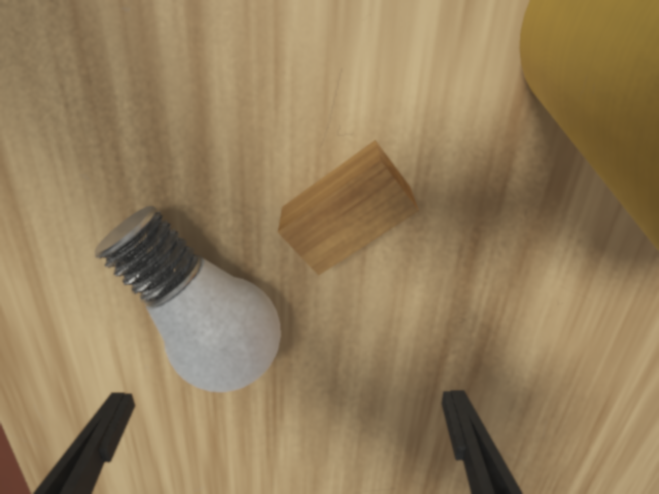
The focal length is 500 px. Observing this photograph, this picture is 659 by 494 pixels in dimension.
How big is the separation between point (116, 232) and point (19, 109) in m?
0.05

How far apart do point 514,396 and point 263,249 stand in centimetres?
14.2

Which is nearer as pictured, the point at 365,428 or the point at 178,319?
the point at 178,319

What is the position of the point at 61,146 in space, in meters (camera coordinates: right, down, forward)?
(-0.094, -0.035, 0.174)

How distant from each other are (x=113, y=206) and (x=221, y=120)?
55mm

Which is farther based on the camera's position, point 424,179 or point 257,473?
point 257,473

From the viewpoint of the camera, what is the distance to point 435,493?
0.28 m

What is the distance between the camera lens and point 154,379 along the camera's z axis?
0.763 feet

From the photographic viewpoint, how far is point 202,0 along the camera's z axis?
15.0 centimetres

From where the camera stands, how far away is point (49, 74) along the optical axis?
161 millimetres

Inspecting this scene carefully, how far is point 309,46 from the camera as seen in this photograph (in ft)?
0.52

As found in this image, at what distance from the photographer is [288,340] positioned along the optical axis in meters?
0.22

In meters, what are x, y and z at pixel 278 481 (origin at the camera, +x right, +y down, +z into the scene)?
(-0.028, 0.129, 0.273)

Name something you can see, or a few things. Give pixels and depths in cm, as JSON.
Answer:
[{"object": "bulb", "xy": [194, 305], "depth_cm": 16.7}, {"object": "block", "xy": [347, 209], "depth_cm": 16.5}]

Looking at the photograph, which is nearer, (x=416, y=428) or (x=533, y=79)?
(x=533, y=79)

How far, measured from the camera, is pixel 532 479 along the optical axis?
27.3 centimetres

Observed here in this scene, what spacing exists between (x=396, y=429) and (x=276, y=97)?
0.17 meters

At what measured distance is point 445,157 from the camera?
0.18 meters
